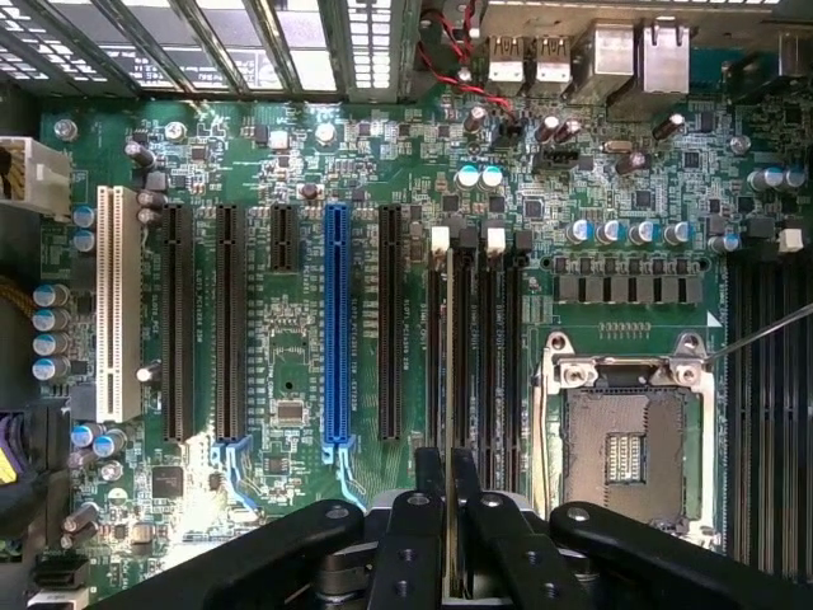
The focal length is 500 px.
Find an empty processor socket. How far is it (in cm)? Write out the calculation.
Location: (630, 446)
Opposite edges: (557, 430), (714, 430)
Apparent size = 714 - 557 = 157 px
Physical size ≈ 6.7 cm
Distance from the camera = focal length · physical size / apparent size = 500 · 6.7 / 157 = 21.3 cm
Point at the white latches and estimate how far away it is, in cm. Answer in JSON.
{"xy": [496, 238], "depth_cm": 18.3}
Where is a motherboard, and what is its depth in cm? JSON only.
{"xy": [254, 165], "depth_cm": 19.7}
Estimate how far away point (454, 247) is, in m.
0.19
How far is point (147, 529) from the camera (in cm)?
19.3
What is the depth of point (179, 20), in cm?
14.6
